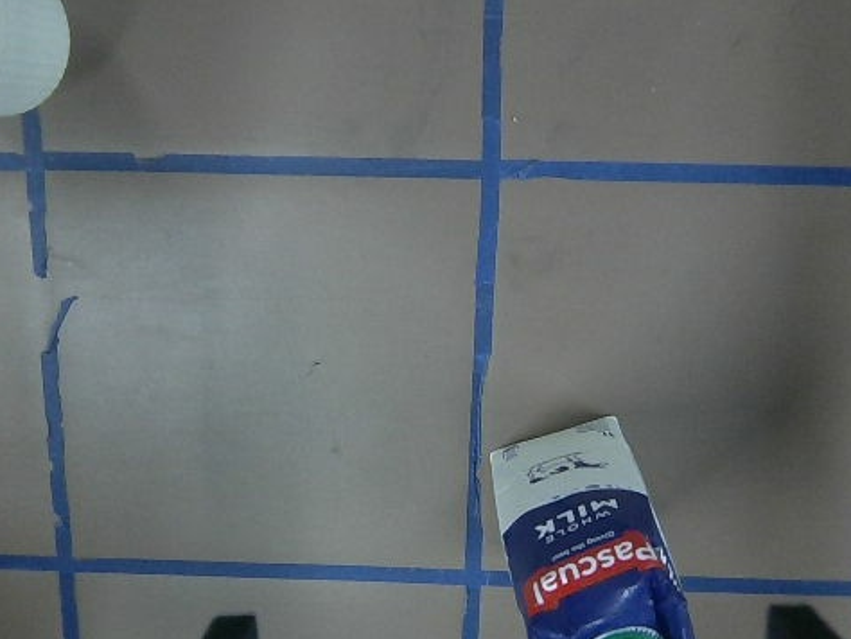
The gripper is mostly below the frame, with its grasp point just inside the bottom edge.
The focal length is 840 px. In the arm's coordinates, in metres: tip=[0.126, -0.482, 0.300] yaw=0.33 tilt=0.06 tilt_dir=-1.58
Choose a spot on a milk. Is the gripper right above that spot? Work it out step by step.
Milk: pixel (602, 587)
Spot straight below the gripper: (479, 339)
Offset right in the image ≈ 0.041 m
Offset up in the image ≈ -0.063 m
Image right, in the arm's axes = (cos(yaw), sin(yaw)) = (cos(0.33), sin(0.33)) = (0.946, 0.324)
Image up, in the arm's axes = (-sin(yaw), cos(yaw)) = (-0.324, 0.946)
Move = offset right × image right + offset up × image up = 0.041 × (0.946, 0.324) + (-0.063) × (-0.324, 0.946) = (0.059, -0.046) m
Target = tip + move = (0.126, -0.482) + (0.059, -0.046) = (0.185, -0.528) m
Distance to move = √(0.059² + (-0.046)²) = 0.075 m
Lined up (within 0.02 m)? 0.075 ≥ 0.02, so no
